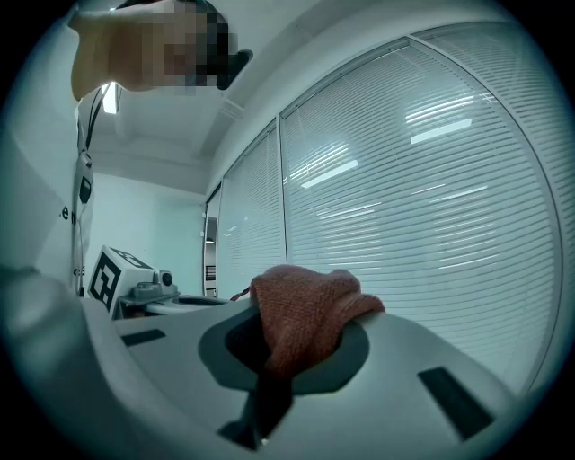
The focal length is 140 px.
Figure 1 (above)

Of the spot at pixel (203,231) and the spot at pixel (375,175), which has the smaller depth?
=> the spot at pixel (375,175)
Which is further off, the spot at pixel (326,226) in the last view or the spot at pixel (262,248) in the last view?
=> the spot at pixel (262,248) in the last view
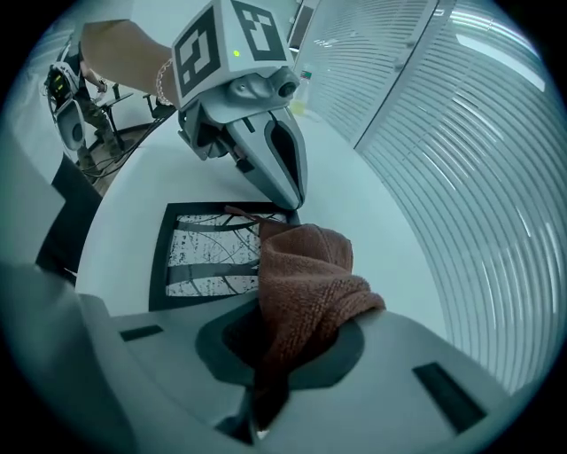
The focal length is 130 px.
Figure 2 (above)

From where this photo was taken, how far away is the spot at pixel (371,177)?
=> about 31 cm
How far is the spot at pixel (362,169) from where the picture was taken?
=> about 33 cm
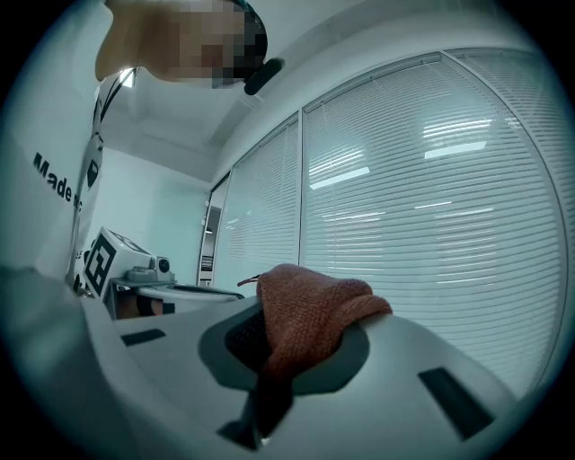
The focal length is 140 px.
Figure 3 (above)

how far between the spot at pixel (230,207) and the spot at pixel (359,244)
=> about 120 cm
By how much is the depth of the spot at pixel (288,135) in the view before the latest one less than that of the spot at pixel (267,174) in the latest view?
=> 82 cm
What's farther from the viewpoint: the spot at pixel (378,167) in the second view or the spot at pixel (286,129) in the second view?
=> the spot at pixel (378,167) in the second view
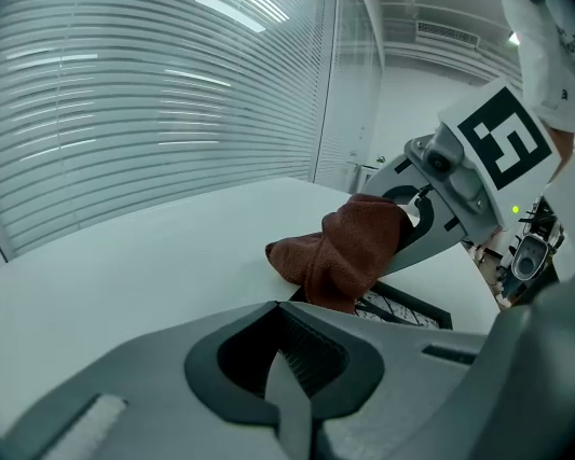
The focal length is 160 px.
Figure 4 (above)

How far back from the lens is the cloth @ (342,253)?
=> about 14 cm
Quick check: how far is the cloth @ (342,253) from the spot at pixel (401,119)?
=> about 291 cm
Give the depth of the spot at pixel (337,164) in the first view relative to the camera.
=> about 53 cm
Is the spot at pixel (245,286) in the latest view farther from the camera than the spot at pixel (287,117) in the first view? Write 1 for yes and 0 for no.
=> 0
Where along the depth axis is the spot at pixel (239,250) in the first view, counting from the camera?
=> about 101 cm
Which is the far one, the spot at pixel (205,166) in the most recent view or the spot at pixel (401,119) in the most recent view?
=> the spot at pixel (401,119) in the most recent view
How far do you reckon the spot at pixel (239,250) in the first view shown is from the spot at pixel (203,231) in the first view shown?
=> about 147 cm
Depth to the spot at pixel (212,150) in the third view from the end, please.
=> about 13 cm
